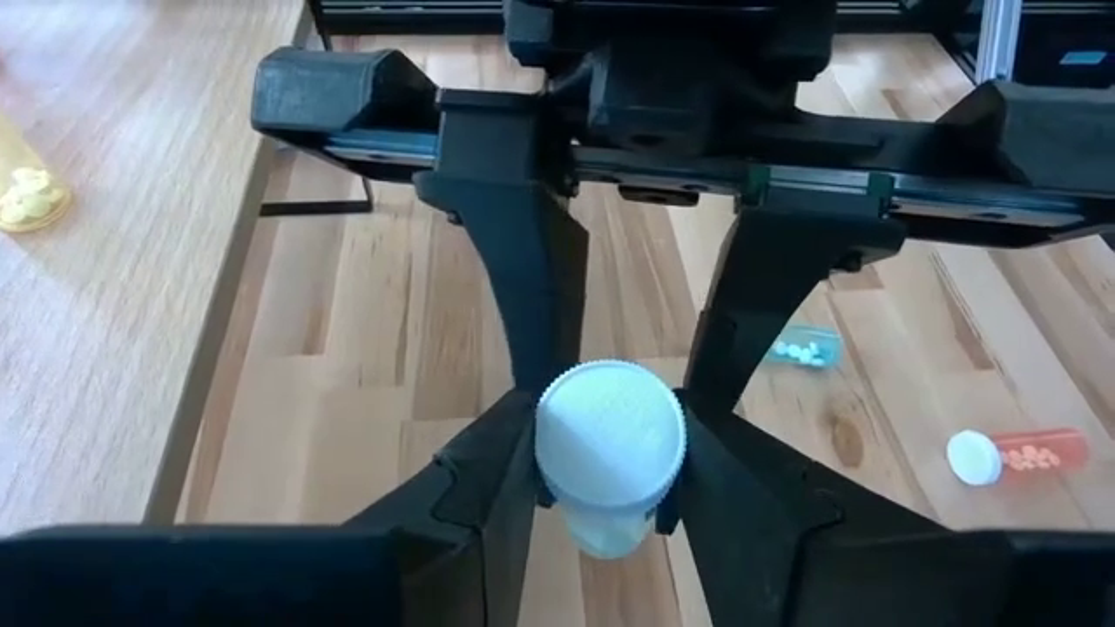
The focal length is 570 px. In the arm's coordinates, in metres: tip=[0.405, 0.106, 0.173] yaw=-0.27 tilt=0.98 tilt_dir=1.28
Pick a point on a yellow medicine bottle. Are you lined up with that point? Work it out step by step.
Yellow medicine bottle: pixel (32, 192)
Spot straight below the gripper: (613, 416)
Offset right in the image: about -0.175 m
Offset up in the image: about 0.085 m
Image right, in the arm's axes = (cos(yaw), sin(yaw)) = (cos(-0.27), sin(-0.27)) = (0.964, -0.267)
Image up, in the arm's axes = (-sin(yaw), cos(yaw)) = (0.267, 0.964)
Move = offset right * image right + offset up * image up = -0.175 * (0.964, -0.267) + 0.085 * (0.267, 0.964) = (-0.146, 0.129) m
Target = tip + move = (0.405, 0.106) + (-0.146, 0.129) = (0.259, 0.235) m
Distance to move = sqrt((-0.146)^2 + 0.129^2) = 0.195 m
Lined up (within 0.02 m)? 0.195 >= 0.02, so no
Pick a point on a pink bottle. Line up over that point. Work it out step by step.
Pink bottle: pixel (988, 458)
Spot straight below the gripper: (613, 416)
Offset right in the image: about 0.212 m
Offset up in the image: about 0.060 m (as if seen from straight overhead; perspective puts the point's pixel below the landing spot)
Image right, in the arm's axes = (cos(yaw), sin(yaw)) = (cos(-0.27), sin(-0.27)) = (0.964, -0.267)
Image up, in the arm's axes = (-sin(yaw), cos(yaw)) = (0.267, 0.964)
Move = offset right * image right + offset up * image up = 0.212 * (0.964, -0.267) + 0.060 * (0.267, 0.964) = (0.220, 0.001) m
Target = tip + move = (0.405, 0.106) + (0.220, 0.001) = (0.625, 0.107) m
Distance to move = sqrt(0.220^2 + 0.001^2) = 0.220 m
Lined up before moving (within 0.02 m)? 0.220 >= 0.02, so no
